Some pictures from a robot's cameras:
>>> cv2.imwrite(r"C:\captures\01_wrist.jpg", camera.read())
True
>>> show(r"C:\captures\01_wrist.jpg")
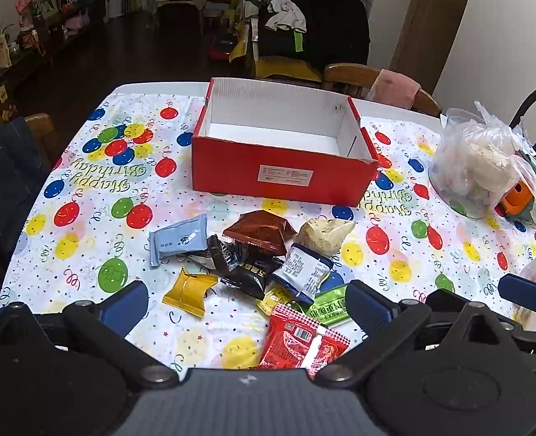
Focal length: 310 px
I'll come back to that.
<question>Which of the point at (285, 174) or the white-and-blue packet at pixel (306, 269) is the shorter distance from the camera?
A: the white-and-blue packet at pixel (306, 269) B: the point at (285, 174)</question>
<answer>A</answer>
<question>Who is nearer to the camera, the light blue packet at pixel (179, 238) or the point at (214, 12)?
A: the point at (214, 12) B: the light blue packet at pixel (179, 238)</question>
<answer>B</answer>
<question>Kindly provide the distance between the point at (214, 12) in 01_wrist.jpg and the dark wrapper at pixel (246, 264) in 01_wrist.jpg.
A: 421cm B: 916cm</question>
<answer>A</answer>
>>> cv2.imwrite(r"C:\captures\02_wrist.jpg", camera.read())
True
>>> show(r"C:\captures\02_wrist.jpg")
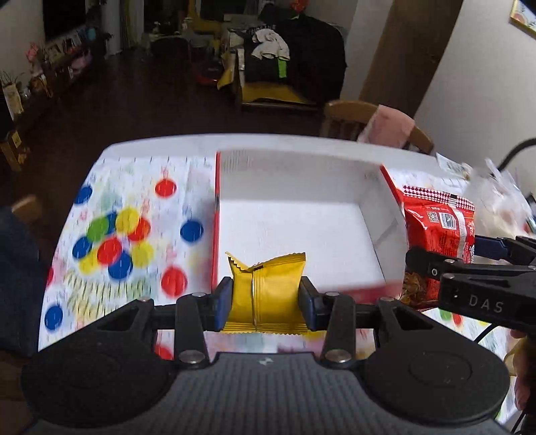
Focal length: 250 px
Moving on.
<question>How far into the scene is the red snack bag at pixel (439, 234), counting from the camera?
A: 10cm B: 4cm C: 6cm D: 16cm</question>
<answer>D</answer>
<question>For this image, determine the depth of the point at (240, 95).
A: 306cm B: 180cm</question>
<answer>B</answer>
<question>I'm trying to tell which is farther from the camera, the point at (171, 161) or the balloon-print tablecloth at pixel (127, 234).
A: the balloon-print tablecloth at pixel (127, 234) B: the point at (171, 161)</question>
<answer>B</answer>
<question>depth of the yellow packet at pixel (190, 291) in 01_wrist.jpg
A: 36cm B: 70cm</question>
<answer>A</answer>
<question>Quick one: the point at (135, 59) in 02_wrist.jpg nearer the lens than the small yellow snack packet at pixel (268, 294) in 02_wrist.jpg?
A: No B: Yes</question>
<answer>A</answer>
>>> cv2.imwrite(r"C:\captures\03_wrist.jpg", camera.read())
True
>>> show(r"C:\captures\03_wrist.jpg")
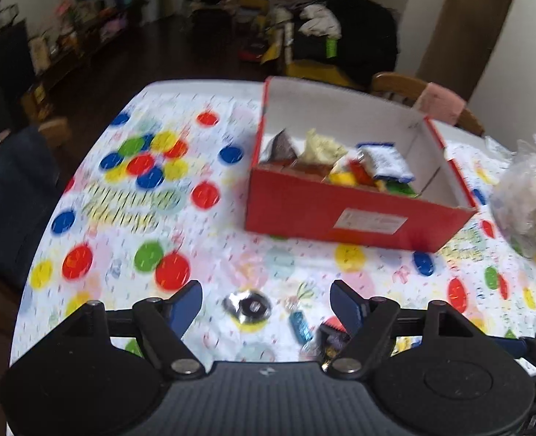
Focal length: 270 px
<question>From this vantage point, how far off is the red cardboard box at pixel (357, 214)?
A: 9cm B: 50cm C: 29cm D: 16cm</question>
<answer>C</answer>
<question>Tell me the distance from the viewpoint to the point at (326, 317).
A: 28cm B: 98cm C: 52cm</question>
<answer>A</answer>
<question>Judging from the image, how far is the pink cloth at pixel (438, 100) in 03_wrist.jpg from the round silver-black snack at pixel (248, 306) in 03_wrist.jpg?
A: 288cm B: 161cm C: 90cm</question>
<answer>C</answer>
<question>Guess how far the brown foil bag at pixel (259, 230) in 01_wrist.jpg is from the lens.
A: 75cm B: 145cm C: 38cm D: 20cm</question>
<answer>C</answer>
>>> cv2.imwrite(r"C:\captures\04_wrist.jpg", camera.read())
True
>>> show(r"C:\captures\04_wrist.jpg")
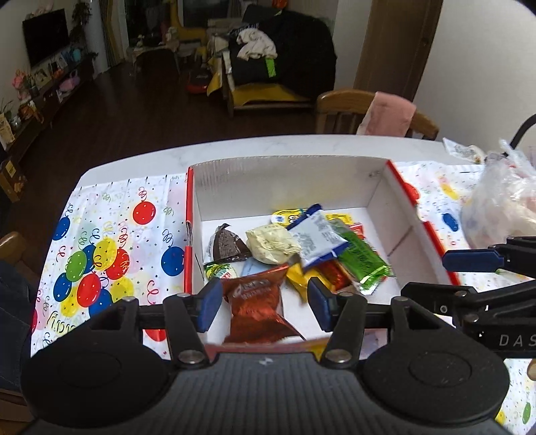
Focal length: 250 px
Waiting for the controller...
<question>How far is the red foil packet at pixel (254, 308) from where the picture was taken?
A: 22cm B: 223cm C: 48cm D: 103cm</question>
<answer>A</answer>
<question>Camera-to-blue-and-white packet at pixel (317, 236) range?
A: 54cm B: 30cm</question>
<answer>B</answer>
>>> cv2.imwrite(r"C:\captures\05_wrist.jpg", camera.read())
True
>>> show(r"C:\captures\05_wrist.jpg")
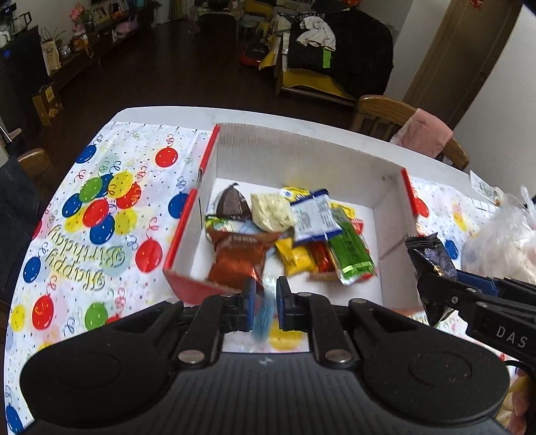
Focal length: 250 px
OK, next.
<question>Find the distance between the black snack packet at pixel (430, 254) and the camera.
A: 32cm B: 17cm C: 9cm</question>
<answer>B</answer>
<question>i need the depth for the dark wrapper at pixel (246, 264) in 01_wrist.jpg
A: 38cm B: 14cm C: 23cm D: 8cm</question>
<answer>A</answer>
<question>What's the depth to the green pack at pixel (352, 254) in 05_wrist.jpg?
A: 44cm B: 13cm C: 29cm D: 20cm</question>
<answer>C</answer>
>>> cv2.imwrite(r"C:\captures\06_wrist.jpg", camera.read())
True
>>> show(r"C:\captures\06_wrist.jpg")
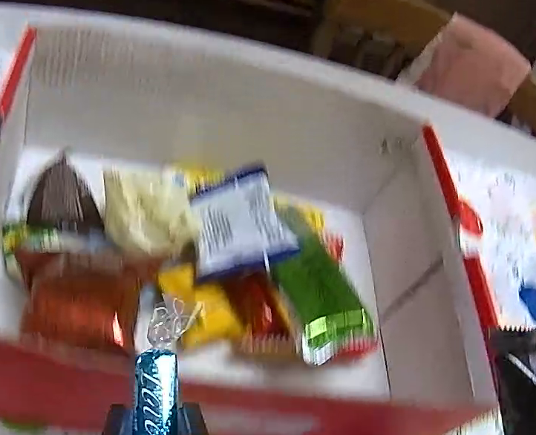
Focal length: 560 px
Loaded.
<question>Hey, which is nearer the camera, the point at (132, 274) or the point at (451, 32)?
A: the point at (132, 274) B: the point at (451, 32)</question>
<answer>A</answer>
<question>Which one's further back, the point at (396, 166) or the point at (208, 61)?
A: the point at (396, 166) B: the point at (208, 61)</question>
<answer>A</answer>
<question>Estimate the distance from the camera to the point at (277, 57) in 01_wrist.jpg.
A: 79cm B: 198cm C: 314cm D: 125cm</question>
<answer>B</answer>
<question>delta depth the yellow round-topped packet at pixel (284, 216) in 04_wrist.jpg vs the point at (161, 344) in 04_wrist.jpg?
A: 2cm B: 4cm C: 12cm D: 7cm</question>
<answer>C</answer>
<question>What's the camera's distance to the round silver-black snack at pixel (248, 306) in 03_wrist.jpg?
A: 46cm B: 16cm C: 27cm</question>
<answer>C</answer>
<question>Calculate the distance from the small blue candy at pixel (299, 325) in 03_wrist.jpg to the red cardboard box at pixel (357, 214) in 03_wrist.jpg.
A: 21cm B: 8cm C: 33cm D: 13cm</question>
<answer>D</answer>
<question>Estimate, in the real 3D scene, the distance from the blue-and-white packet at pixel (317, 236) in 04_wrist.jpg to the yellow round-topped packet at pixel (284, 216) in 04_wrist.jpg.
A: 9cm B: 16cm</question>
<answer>A</answer>
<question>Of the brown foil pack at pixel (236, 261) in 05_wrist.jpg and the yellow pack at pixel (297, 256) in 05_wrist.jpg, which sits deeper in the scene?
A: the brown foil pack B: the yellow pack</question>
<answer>B</answer>
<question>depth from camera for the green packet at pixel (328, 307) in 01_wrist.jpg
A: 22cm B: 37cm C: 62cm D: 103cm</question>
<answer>B</answer>
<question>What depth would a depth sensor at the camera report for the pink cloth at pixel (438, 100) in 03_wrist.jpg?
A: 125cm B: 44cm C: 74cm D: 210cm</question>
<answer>C</answer>
